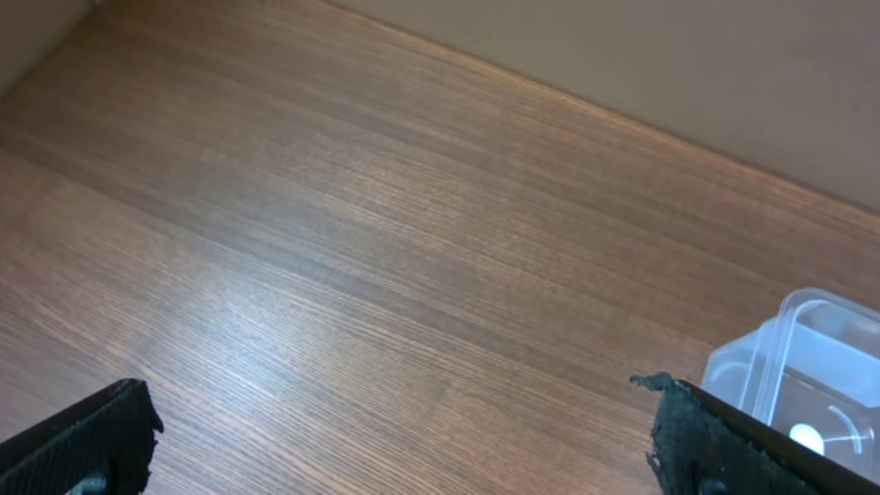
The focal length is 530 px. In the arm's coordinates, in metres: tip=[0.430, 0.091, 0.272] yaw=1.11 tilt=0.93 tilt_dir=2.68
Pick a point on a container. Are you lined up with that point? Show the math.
Container: pixel (822, 374)
Where the gripper would land if lowered straight down: (401, 464)
Error right in the picture ~ 0.284 m
Error up in the picture ~ 0.057 m
Picture right, in the arm's axes = (cos(yaw), sin(yaw)) = (cos(1.11), sin(1.11)) = (0.445, 0.896)
Picture up, in the arm's axes = (-sin(yaw), cos(yaw)) = (-0.896, 0.445)
Move = error right * picture right + error up * picture up = 0.284 * (0.445, 0.896) + 0.057 * (-0.896, 0.445) = (0.075, 0.280) m
New position = tip + move = (0.430, 0.091) + (0.075, 0.280) = (0.505, 0.371) m
Length of the move = sqrt(0.075**2 + 0.280**2) = 0.290 m
Lined up (within 0.02 m)? 0.290 >= 0.02, so no
